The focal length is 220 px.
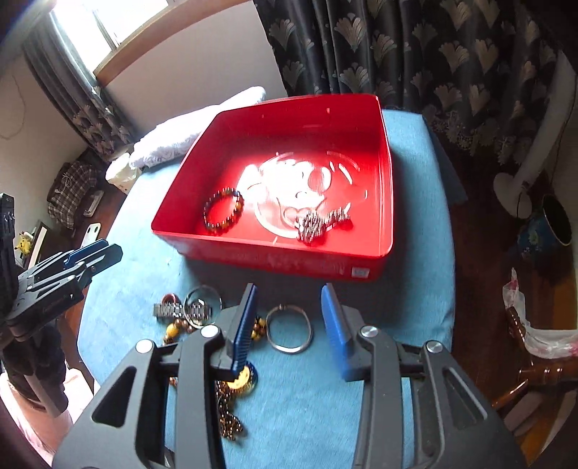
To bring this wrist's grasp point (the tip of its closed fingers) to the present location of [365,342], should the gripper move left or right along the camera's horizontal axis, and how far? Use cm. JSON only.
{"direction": "right", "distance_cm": 2.7}

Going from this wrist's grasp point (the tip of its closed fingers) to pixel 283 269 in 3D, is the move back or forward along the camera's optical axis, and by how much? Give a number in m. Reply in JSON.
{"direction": "forward", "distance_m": 0.085}

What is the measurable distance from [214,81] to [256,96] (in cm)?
83.0

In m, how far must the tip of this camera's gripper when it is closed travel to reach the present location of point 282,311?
0.091

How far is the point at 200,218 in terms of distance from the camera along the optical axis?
0.954ft

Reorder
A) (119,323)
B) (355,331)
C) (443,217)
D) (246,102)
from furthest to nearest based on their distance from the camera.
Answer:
(246,102) > (119,323) > (443,217) > (355,331)

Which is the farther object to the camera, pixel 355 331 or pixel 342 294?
pixel 342 294

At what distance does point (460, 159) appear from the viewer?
800 mm

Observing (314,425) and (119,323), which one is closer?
(314,425)

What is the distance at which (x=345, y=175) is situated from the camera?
0.884ft

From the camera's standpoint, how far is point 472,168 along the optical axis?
780 mm

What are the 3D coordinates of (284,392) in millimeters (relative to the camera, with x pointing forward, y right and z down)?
(172, -6, 148)

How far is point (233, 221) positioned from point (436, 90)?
93.3cm

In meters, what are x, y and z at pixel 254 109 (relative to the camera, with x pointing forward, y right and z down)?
(0.294, -0.054, -0.194)

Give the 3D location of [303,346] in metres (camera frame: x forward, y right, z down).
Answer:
(0.189, 0.013, 0.103)

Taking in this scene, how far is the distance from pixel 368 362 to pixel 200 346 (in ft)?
0.191

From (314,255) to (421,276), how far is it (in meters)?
0.118

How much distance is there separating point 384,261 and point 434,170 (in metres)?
0.177

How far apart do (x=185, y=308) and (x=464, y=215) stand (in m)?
0.981

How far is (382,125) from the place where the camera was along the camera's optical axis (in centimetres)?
22.2

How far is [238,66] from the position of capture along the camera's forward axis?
820 millimetres

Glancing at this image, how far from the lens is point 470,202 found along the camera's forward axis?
0.718 meters

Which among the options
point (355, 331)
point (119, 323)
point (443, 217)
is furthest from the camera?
point (119, 323)

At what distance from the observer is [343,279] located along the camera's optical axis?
8.09 inches

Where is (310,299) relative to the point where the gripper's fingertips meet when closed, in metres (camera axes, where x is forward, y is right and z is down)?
(0.081, 0.019, 0.025)

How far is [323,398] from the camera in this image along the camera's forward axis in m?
0.162
